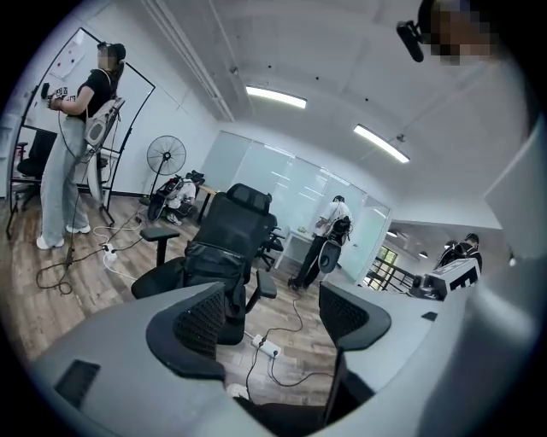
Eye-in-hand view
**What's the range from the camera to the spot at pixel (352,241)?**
I'd estimate 129.4 in.

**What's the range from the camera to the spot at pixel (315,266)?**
I'd estimate 77.4 in.

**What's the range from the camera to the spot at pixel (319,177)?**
I'd estimate 121.5 in.

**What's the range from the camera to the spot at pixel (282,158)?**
I'd estimate 123.3 in.

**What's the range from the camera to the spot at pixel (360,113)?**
I'd estimate 78.7 in.

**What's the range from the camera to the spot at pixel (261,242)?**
I'd estimate 37.3 in.

